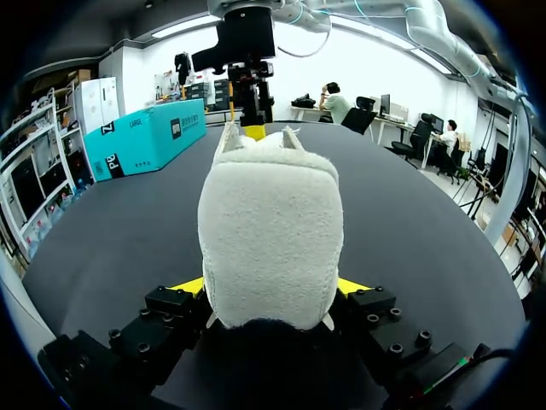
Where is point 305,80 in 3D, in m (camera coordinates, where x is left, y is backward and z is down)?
(-0.572, -2.406, -2.141)

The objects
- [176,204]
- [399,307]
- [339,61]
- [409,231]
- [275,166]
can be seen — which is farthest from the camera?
[339,61]

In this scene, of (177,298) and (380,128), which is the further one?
(380,128)

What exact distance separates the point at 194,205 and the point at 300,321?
0.735 feet

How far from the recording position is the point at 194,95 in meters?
2.184

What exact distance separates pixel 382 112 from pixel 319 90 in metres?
1.199

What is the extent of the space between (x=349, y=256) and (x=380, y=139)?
3384 millimetres

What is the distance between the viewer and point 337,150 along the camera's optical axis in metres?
0.458

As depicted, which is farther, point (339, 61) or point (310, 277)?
point (339, 61)

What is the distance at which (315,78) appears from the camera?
2377 millimetres

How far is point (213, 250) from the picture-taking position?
60 mm

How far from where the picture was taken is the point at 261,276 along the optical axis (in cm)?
6.0

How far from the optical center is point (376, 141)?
274.2 cm

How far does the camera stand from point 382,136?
2.844 meters

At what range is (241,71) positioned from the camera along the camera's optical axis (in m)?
0.168

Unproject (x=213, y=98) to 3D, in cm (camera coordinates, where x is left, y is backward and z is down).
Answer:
(93.2, -240.8, -178.7)

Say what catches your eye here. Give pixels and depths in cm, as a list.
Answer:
- shoe (269, 222): 5.9 cm

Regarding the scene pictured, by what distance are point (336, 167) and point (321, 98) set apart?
105.28 inches
